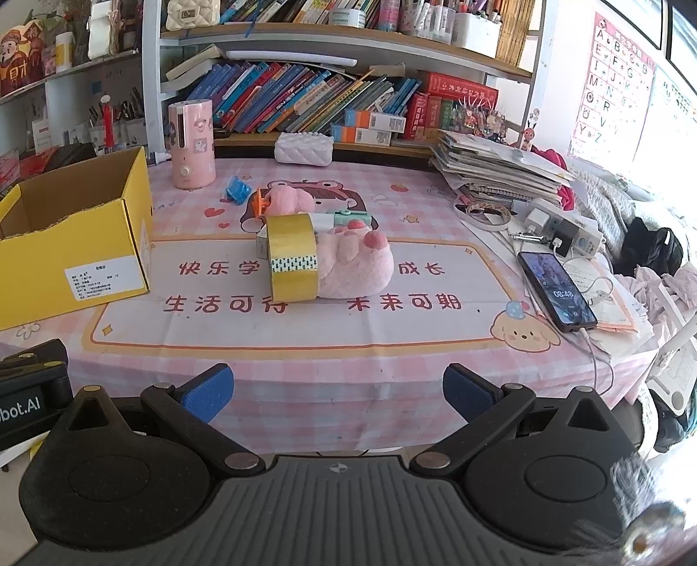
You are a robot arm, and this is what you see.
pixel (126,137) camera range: 75.6 centimeters.
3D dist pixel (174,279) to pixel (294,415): 20.8 centimeters.
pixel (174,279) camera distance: 34.8 centimeters.
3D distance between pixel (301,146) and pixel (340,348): 49.8 centimeters.
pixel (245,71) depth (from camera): 63.8 centimeters.
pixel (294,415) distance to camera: 28.3 centimeters.
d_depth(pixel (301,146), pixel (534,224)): 12.7 centimeters.
